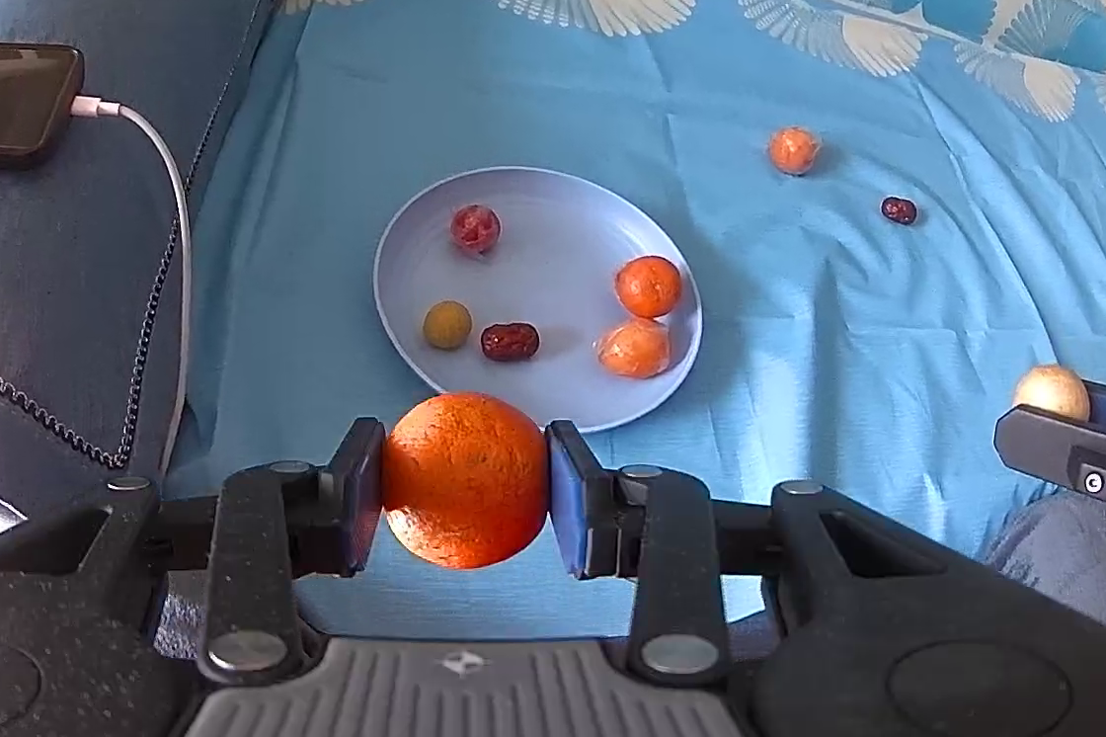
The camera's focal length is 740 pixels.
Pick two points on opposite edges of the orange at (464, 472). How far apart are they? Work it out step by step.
Actual size ≈ 3.4 cm
Opposite edges: (464, 393), (464, 568)
Size in pixels = 568 − 393 = 175 px
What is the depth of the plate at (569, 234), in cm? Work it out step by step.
Actual size ≈ 19.5 cm
Opposite edges: (379, 242), (698, 346)
Size in pixels = √((698 − 379)² + (346 − 242)²) = 336 px
Distance from the camera = focal length × actual size / size in pixels = 740 × 19.5 / 336 = 42.9 cm
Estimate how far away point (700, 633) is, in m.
0.063
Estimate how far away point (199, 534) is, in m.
0.091
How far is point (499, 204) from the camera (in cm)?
47.6
